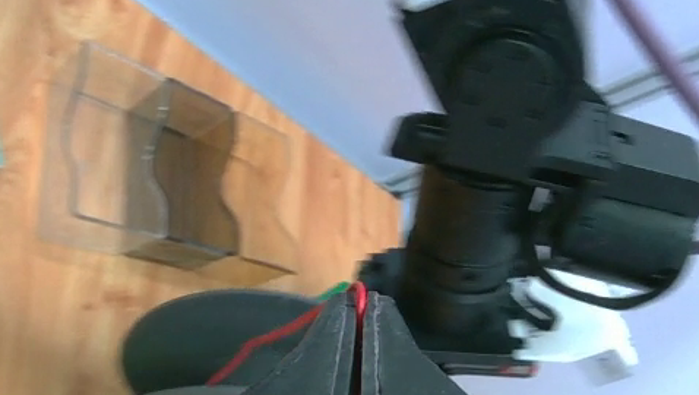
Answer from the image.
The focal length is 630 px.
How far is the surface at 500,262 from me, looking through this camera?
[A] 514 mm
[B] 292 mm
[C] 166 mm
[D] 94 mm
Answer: B
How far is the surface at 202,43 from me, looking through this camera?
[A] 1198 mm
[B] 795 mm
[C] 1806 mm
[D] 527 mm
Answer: B
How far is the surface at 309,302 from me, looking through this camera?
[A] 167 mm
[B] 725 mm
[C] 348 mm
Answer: C
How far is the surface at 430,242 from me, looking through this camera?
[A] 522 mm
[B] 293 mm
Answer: B
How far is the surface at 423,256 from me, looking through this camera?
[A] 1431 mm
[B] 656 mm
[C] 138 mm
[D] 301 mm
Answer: D
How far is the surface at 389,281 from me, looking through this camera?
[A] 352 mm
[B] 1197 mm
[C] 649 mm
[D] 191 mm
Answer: A
